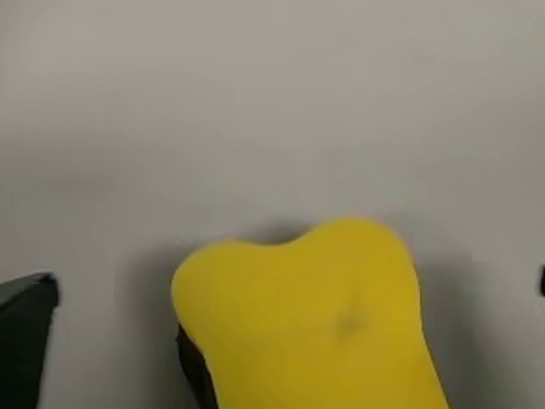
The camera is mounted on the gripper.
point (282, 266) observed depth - 10.4 cm
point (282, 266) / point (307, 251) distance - 0.4 cm
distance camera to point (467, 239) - 12.4 cm
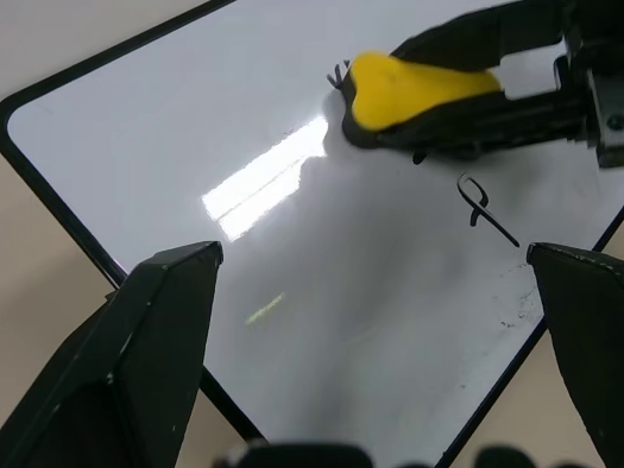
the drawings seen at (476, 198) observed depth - 19.2 cm
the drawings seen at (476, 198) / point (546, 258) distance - 9.8 cm
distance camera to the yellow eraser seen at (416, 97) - 17.1 cm
